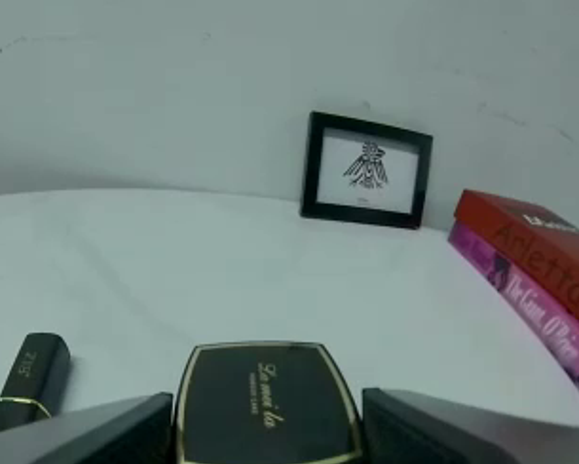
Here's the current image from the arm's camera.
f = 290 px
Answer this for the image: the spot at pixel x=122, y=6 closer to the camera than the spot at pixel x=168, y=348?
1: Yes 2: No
2

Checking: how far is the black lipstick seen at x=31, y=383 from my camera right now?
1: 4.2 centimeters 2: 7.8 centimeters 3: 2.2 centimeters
2

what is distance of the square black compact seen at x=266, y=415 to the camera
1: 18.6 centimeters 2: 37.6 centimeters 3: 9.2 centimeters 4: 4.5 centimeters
3

